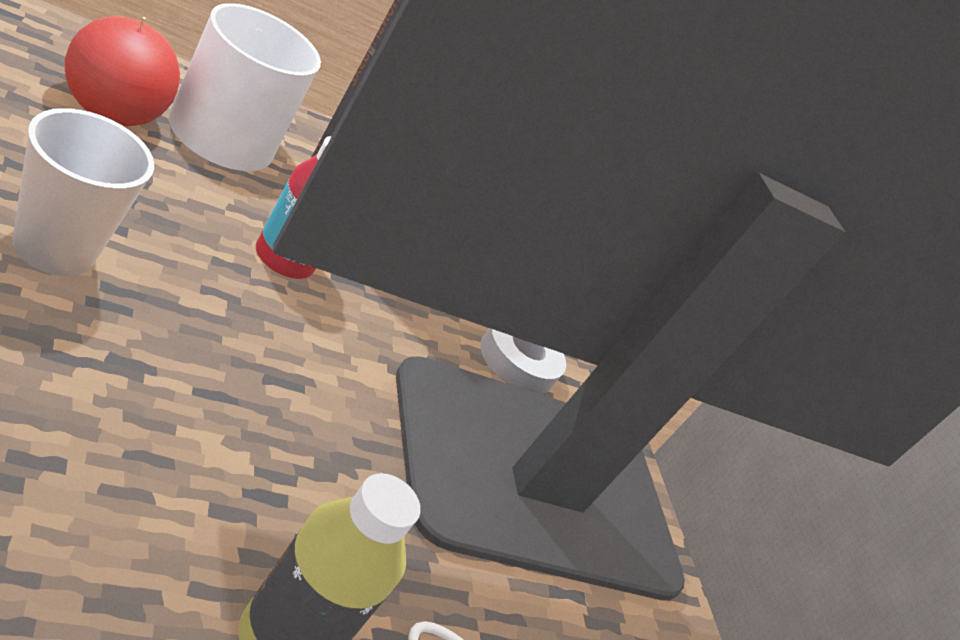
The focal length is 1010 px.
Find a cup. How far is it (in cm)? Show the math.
Position in the image: (68, 202)
Edge pixels: (71, 275), (96, 115)
Size in pixels = √((96 − 71)² + (275 − 115)²) = 162 px
Real size ≈ 10.1 cm
Depth = focal length × real size ÷ size in pixels = 1010 × 10.1 ÷ 162 = 63.0 cm
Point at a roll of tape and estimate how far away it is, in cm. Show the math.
Position in the image: (520, 366)
Edge pixels: (481, 349), (559, 376)
Size in pixels = √((559 − 481)² + (376 − 349)²) = 83 px
Real size ≈ 6.6 cm
Depth = focal length × real size ÷ size in pixels = 1010 × 6.6 ÷ 83 = 80.3 cm
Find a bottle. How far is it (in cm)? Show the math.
Position in the image: (336, 567)
Edge pixels: (293, 540), (381, 603)
Size in pixels = √((381 − 293)² + (603 − 540)²) = 108 px
Real size ≈ 5.1 cm
Depth = focal length × real size ÷ size in pixels = 1010 × 5.1 ÷ 108 = 47.7 cm
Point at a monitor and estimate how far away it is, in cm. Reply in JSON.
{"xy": [649, 245], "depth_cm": 59.6}
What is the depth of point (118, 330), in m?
0.625
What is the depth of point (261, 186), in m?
0.820
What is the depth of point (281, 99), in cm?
78.7
